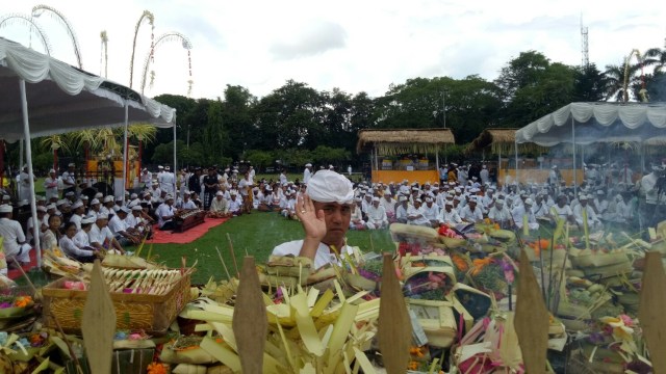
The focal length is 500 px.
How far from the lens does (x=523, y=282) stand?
1.20 meters

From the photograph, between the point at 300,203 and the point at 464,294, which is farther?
the point at 300,203

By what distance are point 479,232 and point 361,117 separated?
47.4 metres

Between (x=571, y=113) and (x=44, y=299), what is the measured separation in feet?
36.6

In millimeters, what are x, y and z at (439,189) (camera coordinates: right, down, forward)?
(3609, 88, 17047)

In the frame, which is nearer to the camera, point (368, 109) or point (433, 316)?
point (433, 316)

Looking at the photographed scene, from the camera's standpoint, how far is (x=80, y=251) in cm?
776

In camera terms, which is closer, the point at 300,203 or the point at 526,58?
the point at 300,203

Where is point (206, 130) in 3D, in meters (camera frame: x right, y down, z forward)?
(-9.90, -4.44, 39.44)

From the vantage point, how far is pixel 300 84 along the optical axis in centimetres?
4997

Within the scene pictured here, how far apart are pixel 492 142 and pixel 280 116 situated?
2752 cm

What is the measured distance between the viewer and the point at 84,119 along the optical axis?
1223 cm

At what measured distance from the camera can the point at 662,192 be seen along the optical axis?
1111cm

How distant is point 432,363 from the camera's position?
1762 millimetres

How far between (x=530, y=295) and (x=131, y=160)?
20.2m

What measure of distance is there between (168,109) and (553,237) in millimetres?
11168

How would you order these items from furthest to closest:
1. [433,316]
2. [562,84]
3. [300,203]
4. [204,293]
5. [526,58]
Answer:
[526,58], [562,84], [300,203], [204,293], [433,316]

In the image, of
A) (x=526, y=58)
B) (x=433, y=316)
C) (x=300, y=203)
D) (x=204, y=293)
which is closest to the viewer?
(x=433, y=316)

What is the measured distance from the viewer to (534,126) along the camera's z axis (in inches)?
529

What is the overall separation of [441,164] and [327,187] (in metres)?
30.6

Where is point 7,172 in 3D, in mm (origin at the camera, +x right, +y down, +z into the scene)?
(-11488, -496, 17797)

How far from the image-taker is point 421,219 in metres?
12.8

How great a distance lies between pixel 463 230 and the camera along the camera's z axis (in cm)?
316
